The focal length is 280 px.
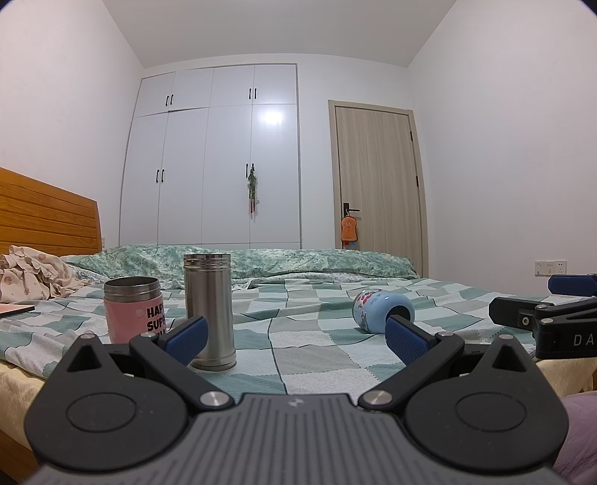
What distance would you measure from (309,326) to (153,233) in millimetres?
2162

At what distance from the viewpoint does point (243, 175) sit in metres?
2.316

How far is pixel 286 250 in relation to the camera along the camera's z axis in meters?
1.278

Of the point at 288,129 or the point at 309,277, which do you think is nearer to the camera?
the point at 309,277

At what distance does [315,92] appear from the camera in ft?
7.846

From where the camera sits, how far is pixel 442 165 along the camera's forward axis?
214.0 centimetres

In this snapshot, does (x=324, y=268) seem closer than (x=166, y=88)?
Yes

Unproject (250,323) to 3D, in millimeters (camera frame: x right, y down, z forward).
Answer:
(-94, 153, 541)

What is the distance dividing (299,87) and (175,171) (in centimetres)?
139.7

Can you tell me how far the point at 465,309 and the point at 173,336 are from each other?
0.595 metres

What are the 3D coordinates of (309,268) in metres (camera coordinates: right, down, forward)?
(0.049, 0.090, 1.155)

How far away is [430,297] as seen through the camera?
689mm

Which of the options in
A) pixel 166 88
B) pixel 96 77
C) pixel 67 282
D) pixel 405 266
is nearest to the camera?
pixel 67 282

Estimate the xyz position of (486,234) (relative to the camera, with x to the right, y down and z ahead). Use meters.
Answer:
(1.339, -0.089, 1.655)

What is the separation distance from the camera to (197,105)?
2.291m

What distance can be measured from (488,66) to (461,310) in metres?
1.879

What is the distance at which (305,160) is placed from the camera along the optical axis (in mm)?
2366

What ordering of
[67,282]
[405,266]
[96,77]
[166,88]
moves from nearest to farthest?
1. [67,282]
2. [405,266]
3. [96,77]
4. [166,88]

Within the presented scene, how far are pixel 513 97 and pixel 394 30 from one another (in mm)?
1421

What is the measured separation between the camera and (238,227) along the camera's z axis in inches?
90.57

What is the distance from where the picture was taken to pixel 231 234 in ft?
7.527

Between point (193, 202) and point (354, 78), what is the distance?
199.4 cm

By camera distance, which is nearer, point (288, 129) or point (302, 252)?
point (302, 252)
